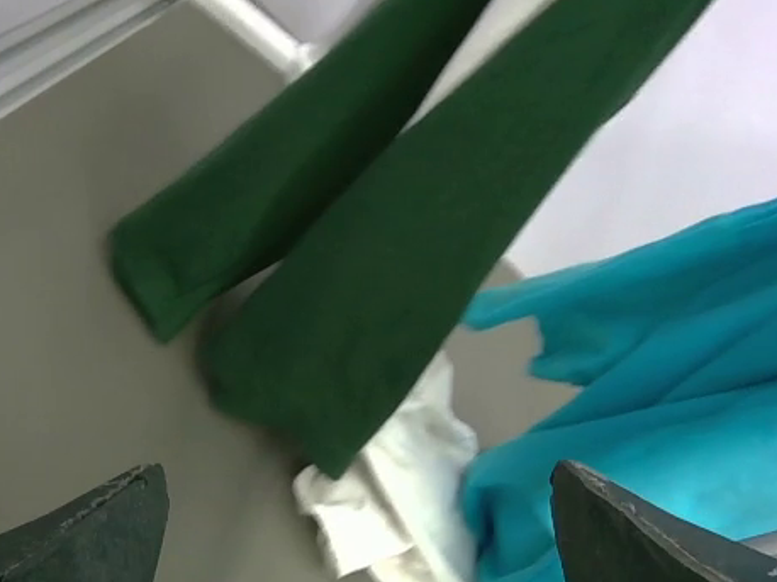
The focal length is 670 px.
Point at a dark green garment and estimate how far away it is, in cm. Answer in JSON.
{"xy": [323, 350], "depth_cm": 39.4}
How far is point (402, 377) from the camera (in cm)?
38.4
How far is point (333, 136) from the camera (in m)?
0.369
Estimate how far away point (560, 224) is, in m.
0.788
